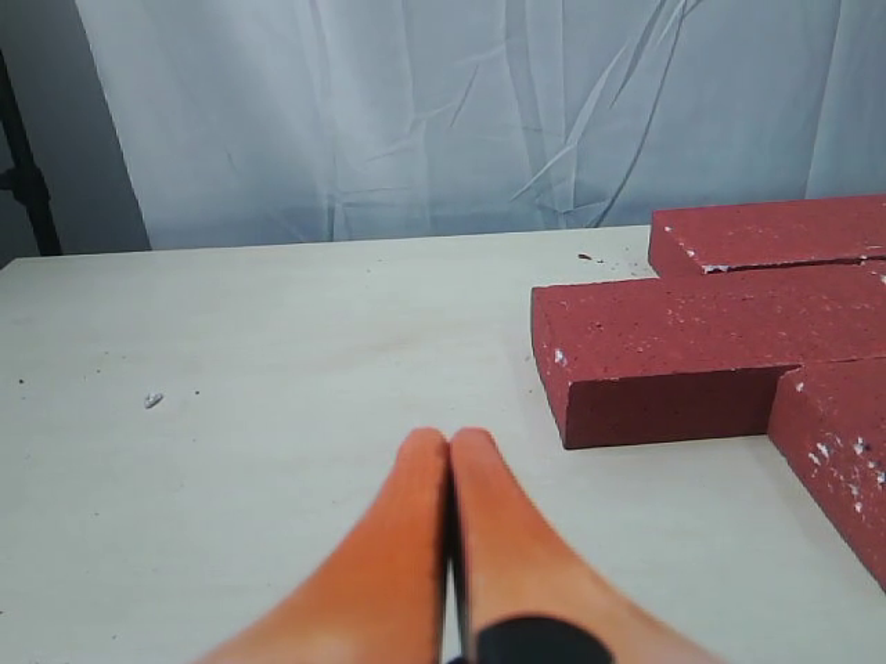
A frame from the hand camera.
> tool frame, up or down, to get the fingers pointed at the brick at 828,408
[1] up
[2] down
2
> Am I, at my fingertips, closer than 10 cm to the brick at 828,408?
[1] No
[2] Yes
1
